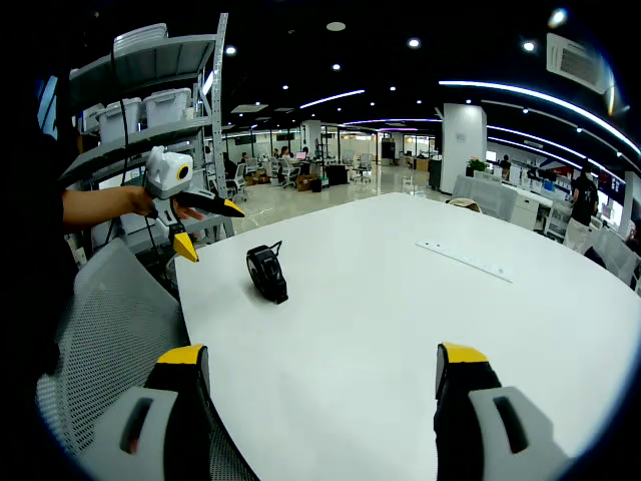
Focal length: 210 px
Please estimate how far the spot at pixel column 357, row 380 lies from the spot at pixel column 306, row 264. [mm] Close to 304 millimetres.
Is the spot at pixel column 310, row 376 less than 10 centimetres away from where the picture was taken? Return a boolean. False
